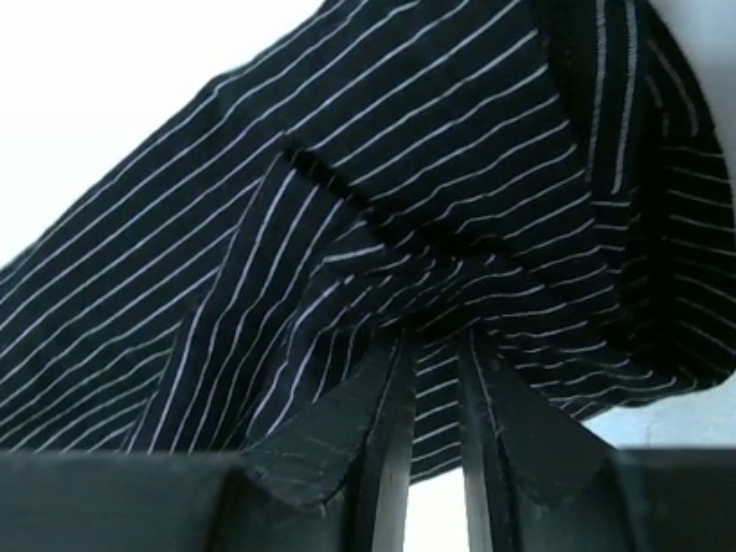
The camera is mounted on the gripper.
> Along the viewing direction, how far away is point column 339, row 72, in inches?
5.5 in
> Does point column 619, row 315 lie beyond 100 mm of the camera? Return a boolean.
true
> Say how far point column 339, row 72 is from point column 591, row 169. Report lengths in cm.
5.3 cm
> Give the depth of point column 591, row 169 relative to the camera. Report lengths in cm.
13.3 cm
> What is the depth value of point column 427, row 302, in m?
0.150 m
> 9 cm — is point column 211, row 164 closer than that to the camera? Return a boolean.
false
